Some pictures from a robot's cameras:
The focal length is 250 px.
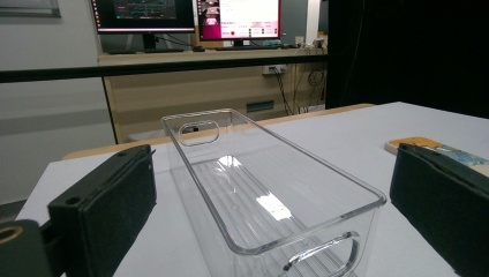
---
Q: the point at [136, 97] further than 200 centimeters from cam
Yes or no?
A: No.
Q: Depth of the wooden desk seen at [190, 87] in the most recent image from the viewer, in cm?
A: 149 centimeters.
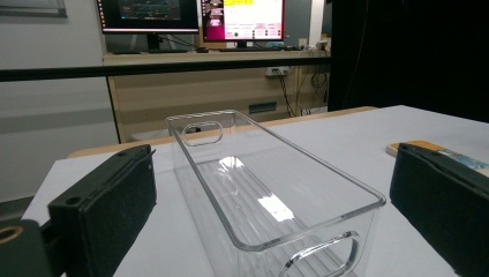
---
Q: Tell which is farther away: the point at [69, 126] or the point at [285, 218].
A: The point at [69, 126].
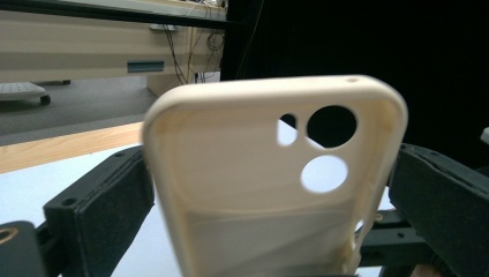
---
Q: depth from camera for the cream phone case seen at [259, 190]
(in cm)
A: 8 centimeters.
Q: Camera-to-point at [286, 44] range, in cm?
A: 151 centimeters.
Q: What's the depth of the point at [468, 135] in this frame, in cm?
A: 88 centimeters.
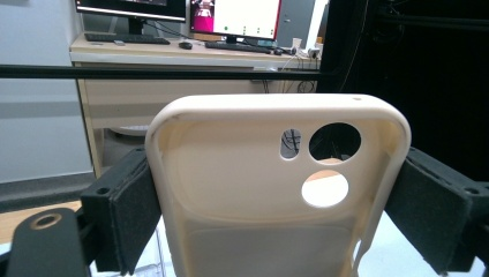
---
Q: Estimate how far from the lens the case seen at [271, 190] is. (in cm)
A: 8 centimeters.
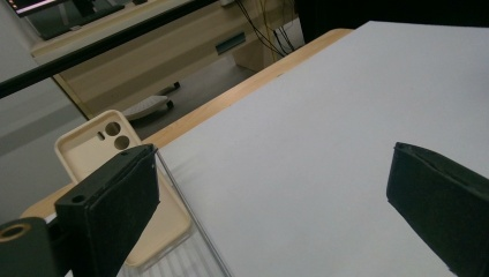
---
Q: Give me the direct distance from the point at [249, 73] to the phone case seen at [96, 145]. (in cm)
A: 186 centimeters.
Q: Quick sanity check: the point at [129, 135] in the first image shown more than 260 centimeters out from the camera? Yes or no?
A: No.
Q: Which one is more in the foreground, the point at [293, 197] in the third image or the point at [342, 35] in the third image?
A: The point at [293, 197] in the third image.
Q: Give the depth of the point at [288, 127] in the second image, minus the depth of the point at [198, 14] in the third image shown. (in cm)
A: -96 centimeters.
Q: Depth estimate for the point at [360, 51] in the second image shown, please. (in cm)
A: 147 centimeters.
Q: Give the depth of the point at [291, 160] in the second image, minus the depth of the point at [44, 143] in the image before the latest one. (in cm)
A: -100 centimeters.
